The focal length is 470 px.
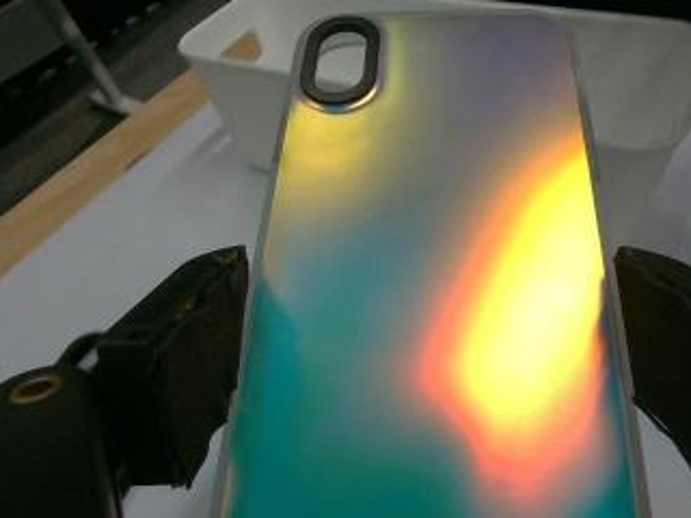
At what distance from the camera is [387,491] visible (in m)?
0.07

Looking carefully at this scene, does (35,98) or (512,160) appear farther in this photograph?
(35,98)

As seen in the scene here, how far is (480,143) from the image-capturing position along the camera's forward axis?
0.308 ft

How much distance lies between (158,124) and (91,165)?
70 millimetres

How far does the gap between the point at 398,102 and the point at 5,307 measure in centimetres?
32.1

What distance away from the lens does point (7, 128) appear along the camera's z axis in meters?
1.78

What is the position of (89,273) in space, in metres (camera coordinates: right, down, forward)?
(-0.167, 0.009, 0.322)

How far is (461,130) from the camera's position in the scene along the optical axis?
96mm

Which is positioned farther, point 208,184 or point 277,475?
point 208,184

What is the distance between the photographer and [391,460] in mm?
72

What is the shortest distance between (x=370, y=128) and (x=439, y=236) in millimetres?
29

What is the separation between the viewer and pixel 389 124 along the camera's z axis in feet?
0.32

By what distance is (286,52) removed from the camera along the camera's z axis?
354 millimetres

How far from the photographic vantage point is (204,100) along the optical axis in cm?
46.8

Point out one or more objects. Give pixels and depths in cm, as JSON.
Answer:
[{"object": "case", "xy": [435, 268], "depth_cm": 8.4}]

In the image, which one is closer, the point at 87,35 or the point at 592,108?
the point at 592,108

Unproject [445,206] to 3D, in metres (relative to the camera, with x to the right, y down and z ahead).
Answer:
(0.019, -0.010, 0.089)

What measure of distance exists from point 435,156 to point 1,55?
1.77 metres
